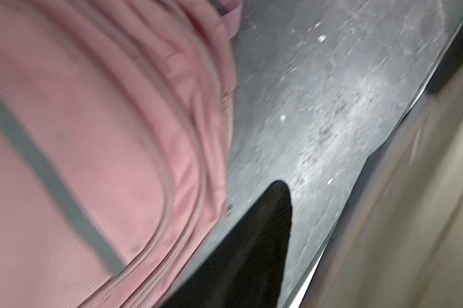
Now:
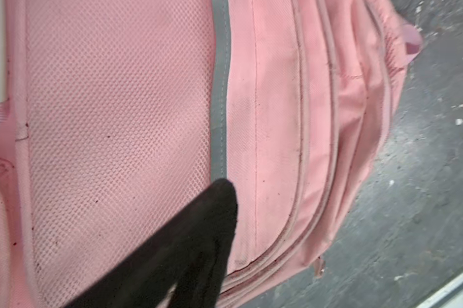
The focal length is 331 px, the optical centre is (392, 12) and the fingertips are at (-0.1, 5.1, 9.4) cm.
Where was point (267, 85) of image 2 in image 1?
[70, 107]
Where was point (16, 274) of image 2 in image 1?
out of view
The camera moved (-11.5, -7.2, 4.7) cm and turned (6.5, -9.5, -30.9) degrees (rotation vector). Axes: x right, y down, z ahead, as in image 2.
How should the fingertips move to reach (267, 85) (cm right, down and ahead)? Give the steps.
Match in image 1: (70, 107)
Lens distortion: small
With the camera's turn undone = (70, 107) rotated by (-6.5, 9.5, 30.9) degrees = (148, -15)
Parallax in x = 148 − 267 = -119 px
Pixels from centre = 148 − 392 = -244 px
Depth = (focal length × move right − pixels from centre × move ahead) / parallax = (331 × (-11.5) − (-244) × 4.7) / (-119) = (-3806.5 − (-1146.8)) / (-119) = -2659.7 / (-119) = 22.4 cm
Right of the camera ≈ -8.4 cm
Down from the camera ≈ 4.6 cm
Offset = (right, down, depth) − fingertips = (-8.4, 4.6, 22.4) − (-0.1, 5.1, 9.4) = (-8.3, -0.5, 13.0) cm
Between the fingers? no
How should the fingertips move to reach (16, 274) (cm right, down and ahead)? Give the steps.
Match in image 1: out of view, so can't triangulate
Estimated depth ≈ 17.6 cm
Right of the camera ≈ -20.0 cm
Down from the camera ≈ 13.1 cm
Offset = (right, down, depth) − fingertips = (-20.0, 13.1, 17.6) − (-0.1, 5.1, 9.4) = (-19.9, 8.0, 8.2) cm
Between the fingers? no
